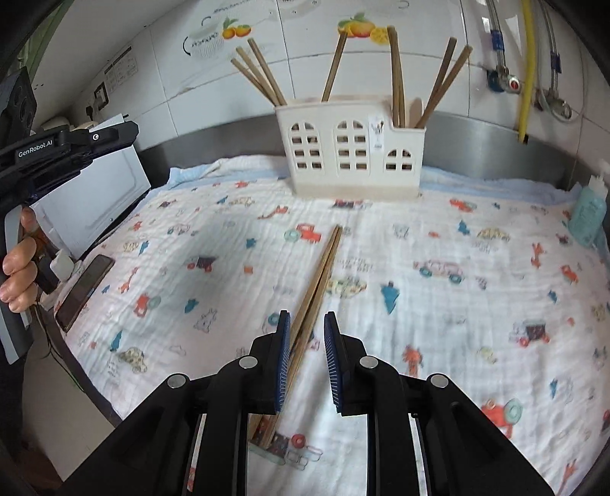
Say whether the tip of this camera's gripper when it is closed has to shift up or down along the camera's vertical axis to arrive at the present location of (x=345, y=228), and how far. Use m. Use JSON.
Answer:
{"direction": "up", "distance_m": 0.074}

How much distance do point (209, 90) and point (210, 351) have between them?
0.509m

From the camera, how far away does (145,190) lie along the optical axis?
51.8 cm

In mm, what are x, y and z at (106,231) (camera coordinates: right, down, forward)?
(-485, -70, 420)

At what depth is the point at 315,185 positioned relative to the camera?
328 millimetres

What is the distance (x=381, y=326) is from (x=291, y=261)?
0.117 metres

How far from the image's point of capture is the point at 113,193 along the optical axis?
0.420 meters

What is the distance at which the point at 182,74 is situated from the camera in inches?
14.08

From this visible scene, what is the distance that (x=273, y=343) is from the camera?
0.294ft

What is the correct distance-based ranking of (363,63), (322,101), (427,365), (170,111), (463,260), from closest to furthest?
(427,365) → (463,260) → (322,101) → (363,63) → (170,111)

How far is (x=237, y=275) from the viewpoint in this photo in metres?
0.250

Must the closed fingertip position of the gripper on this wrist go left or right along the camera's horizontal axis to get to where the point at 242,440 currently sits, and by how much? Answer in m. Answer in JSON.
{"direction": "left", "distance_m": 0.017}

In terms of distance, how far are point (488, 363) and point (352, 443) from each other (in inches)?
4.94

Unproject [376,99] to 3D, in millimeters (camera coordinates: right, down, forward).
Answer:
(100, -219, 256)

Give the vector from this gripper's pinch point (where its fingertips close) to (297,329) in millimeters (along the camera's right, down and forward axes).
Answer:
(-6, 22, 61)

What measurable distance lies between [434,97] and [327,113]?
0.426 ft

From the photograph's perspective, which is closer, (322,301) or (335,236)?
(322,301)

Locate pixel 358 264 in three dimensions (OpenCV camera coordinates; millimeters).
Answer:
(55, 5, 235)

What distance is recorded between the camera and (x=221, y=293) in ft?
0.773

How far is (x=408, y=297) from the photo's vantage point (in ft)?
0.645

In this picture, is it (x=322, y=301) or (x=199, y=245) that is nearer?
(x=322, y=301)

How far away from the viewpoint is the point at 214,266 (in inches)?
10.48

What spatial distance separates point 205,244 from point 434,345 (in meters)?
0.293

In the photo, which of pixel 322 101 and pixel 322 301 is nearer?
pixel 322 301

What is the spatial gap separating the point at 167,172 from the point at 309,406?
66.0 cm

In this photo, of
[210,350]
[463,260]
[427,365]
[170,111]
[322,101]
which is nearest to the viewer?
[427,365]

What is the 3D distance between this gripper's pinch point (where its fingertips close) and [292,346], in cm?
6.2
